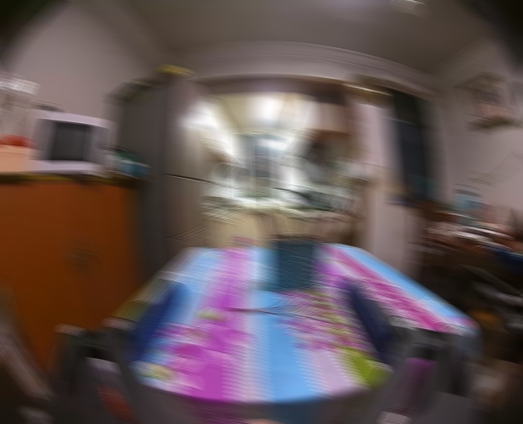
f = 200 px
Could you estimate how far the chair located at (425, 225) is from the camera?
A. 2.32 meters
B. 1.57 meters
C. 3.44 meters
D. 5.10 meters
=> B.
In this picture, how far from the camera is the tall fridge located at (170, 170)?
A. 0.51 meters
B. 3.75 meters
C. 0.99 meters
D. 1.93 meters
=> C.
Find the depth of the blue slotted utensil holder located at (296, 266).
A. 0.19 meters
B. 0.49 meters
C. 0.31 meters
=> B.
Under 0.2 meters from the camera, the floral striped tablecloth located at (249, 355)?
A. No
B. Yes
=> A.
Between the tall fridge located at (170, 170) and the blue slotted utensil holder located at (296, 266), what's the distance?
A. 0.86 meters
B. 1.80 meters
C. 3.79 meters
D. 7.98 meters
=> A.
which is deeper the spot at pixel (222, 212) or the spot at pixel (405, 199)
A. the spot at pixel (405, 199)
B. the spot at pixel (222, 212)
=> B.
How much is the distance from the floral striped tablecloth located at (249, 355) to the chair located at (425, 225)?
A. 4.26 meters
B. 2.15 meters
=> B.
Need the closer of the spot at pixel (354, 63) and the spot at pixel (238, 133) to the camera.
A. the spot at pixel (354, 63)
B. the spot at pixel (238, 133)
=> A.
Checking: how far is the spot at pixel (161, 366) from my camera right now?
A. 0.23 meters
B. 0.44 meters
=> A.
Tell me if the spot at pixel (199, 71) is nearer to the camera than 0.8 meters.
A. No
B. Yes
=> A.
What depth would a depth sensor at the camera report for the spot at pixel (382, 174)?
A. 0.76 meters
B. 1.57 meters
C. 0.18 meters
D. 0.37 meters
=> B.
